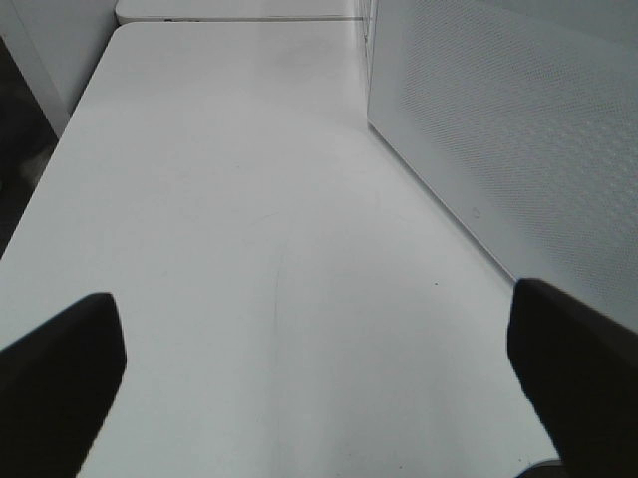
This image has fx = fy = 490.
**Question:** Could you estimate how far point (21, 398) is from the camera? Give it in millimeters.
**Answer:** 82mm

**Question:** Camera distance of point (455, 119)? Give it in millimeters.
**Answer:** 403mm

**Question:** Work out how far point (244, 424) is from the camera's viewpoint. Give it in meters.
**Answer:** 0.347m

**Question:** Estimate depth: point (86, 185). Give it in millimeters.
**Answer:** 496mm

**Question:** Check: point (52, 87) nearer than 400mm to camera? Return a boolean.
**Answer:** false

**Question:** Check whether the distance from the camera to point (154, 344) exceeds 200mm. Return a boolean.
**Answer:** true

